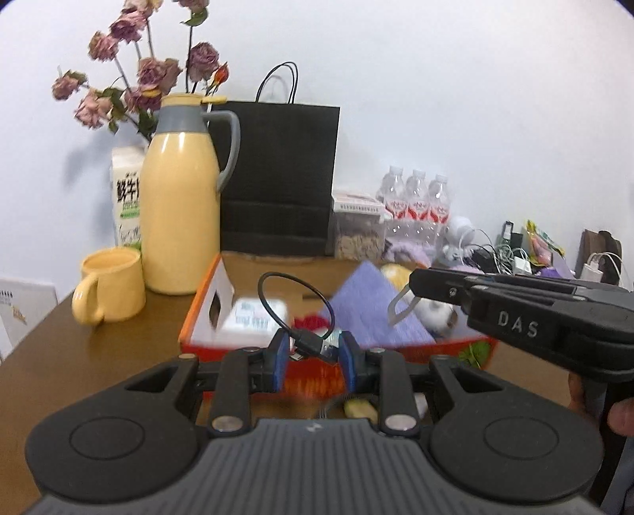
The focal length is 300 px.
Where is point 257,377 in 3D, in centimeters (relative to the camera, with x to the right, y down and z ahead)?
(-2.1, 4.1, 10.0)

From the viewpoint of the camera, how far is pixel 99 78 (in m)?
0.477

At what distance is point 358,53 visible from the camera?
551 mm

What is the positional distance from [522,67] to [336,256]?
2.700 feet

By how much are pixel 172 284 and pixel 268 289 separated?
0.150 meters

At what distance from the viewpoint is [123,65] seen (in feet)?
1.565

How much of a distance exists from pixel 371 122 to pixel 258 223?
1.141ft

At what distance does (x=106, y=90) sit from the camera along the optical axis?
1.264 feet

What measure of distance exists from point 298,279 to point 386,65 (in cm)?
53.8

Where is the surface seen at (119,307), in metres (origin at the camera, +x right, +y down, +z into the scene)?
(-0.262, 0.057, 0.330)

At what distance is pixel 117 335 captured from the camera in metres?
0.305

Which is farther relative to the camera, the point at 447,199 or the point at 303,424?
the point at 447,199

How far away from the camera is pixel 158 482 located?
37mm

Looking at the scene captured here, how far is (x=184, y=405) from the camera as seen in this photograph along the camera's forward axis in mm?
73

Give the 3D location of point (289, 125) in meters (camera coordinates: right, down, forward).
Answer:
(-0.049, -0.259, 0.508)

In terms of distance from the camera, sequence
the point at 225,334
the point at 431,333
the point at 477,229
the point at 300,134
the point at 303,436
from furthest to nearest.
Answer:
the point at 477,229 → the point at 300,134 → the point at 431,333 → the point at 225,334 → the point at 303,436

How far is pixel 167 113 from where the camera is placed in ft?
1.176

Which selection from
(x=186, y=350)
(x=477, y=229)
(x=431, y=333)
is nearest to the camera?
(x=186, y=350)

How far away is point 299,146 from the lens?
52.1 centimetres

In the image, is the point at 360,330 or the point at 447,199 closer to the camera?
the point at 360,330

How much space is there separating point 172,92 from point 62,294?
686 millimetres

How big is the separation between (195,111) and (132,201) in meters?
0.209
